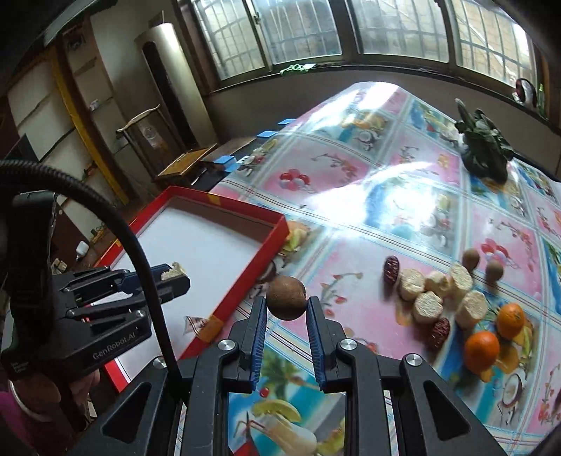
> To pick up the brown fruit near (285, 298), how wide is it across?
2.2cm.
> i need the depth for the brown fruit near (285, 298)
11.4cm.
